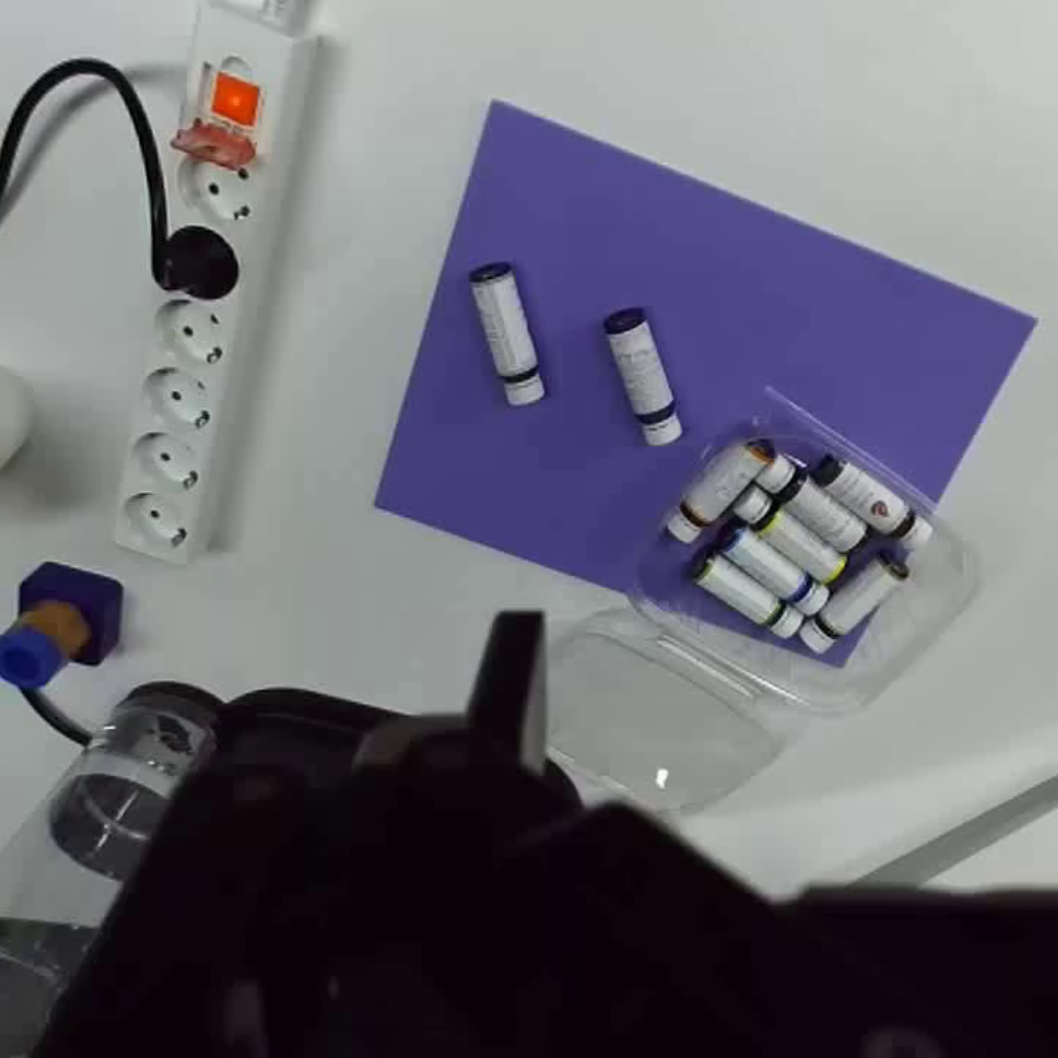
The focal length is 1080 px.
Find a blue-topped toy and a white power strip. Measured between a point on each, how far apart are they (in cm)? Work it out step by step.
Blue-topped toy: at (68, 622), depth ~ 68.4 cm
White power strip: at (252, 56), depth ~ 53.3 cm
Offset across the image ~ 33.8 cm
Depth offset = 68.4 - 53.3 = 15.1 cm
Distance = sqrt(offset across the image**2 + depth offset**2) = sqrt(33.8**2 + 15.1**2) = 37.0 cm
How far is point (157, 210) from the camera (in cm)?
56.1
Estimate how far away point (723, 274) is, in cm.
60.6
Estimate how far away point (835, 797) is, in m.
0.785
